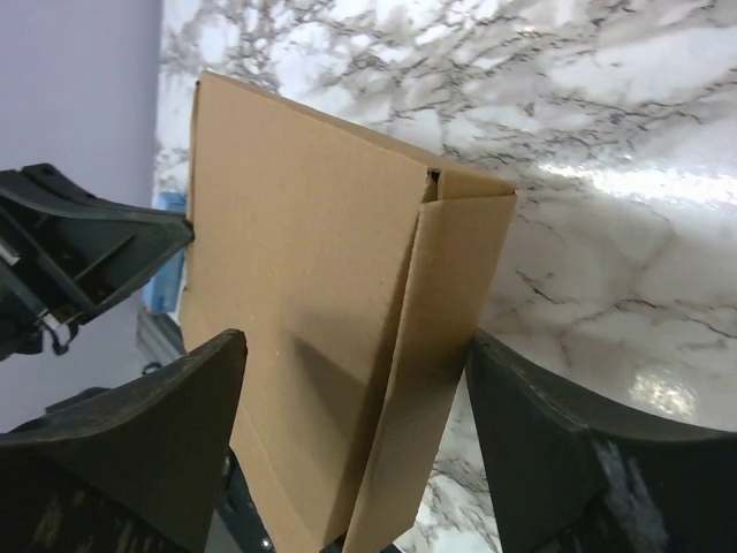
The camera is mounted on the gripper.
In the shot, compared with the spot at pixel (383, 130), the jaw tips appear lower.
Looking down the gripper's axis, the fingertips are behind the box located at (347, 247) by 0.010 m.
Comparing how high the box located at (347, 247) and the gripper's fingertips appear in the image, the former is higher.
